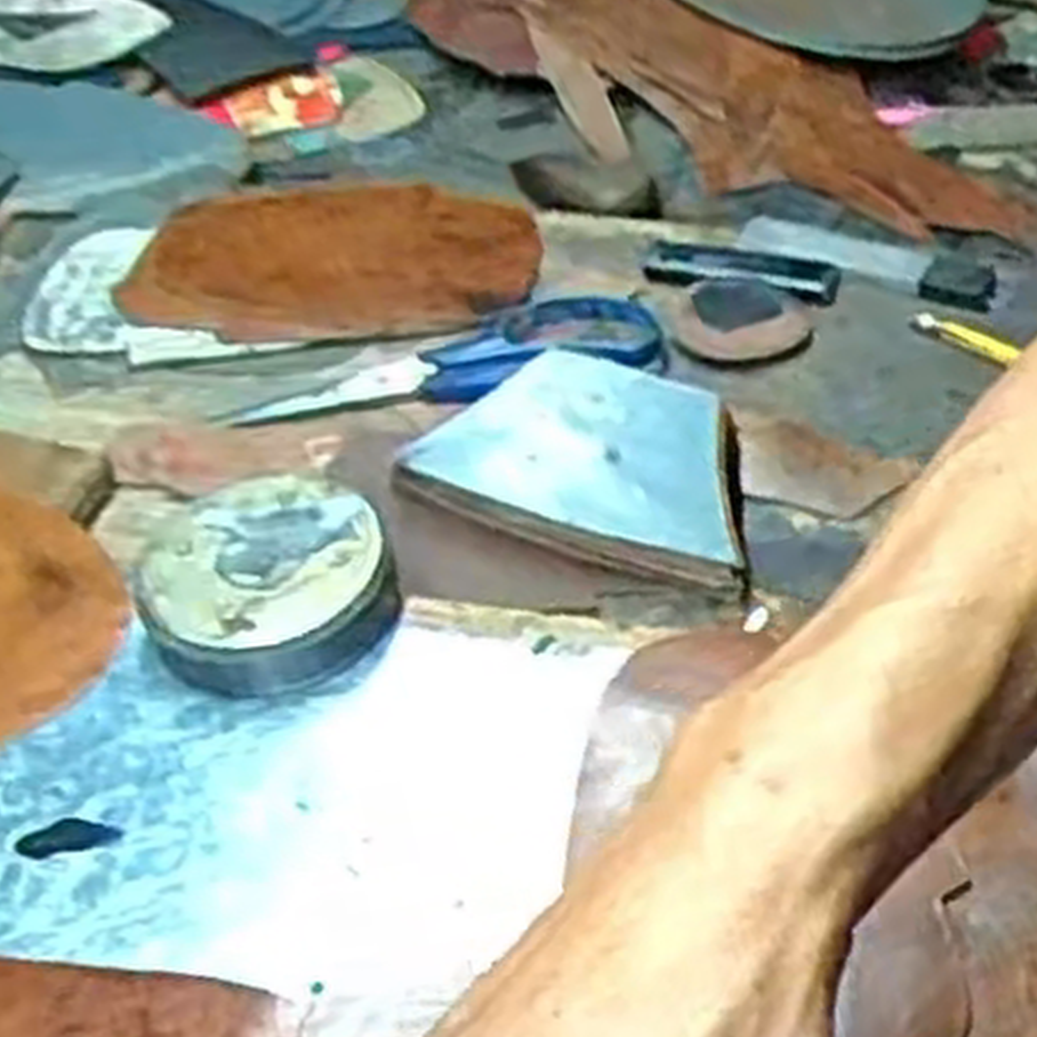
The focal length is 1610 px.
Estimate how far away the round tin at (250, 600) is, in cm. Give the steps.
Endpoints: (131, 586), (400, 586)
True size ~ 8.4 cm
Apparent size = 400 - 131 = 269 px
Depth = focal length * true size / apparent size = 1610 * 8.4 / 269 = 50.3 cm
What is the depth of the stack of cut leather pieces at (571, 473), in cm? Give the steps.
Endpoints: (398, 452), (748, 560)
True size ~ 13.1 cm
Apparent size = sqrt((748 - 398)**2 + (560 - 452)**2) = 366 px
Depth = focal length * true size / apparent size = 1610 * 13.1 / 366 = 57.6 cm
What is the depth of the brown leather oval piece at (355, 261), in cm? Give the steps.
Endpoints: (124, 277), (541, 269)
True size ~ 17.9 cm
Apparent size = sqrt((541 - 124)**2 + (277 - 269)**2) = 417 px
Depth = focal length * true size / apparent size = 1610 * 17.9 / 417 = 69.1 cm
